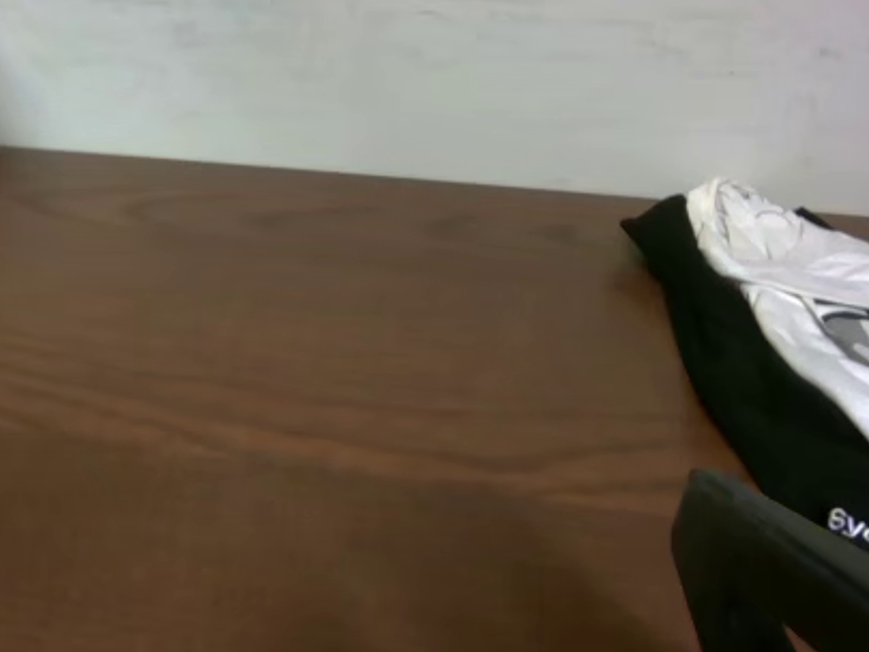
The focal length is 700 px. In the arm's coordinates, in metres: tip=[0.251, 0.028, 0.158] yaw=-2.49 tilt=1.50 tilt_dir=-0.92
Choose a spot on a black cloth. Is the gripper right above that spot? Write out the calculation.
Black cloth: at (814, 462)
Spot straight below the gripper: below the image
Gap right in the image ≈ 0.213 m
Gap up in the image ≈ 0.165 m
Image right, in the arm's axes = (cos(yaw), sin(yaw)) = (cos(-2.49), sin(-2.49)) = (-0.795, -0.606)
Image up, in the arm's axes = (-sin(yaw), cos(yaw)) = (0.606, -0.795)
Move = gap right · image right + gap up · image up = 0.213 · (-0.795, -0.606) + 0.165 · (0.606, -0.795) = (-0.069, -0.260) m
Target = tip + move = (0.251, 0.028) + (-0.069, -0.260) = (0.182, -0.232) m
Distance to move = √((-0.069)² + (-0.260)²) = 0.269 m
Lined up (within 0.02 m)? 0.269 ≥ 0.02, so no
